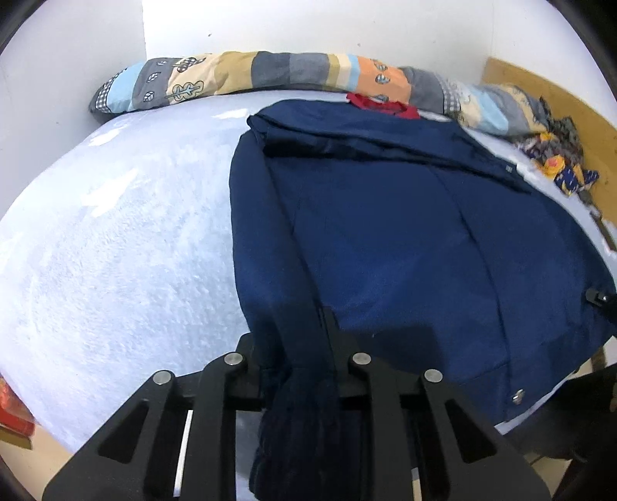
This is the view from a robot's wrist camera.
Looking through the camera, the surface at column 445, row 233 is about 16.8 cm away.
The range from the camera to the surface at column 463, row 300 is 12.8 cm.
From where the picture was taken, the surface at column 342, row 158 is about 23.7 cm away.
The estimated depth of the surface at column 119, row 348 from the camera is 10.6 cm.
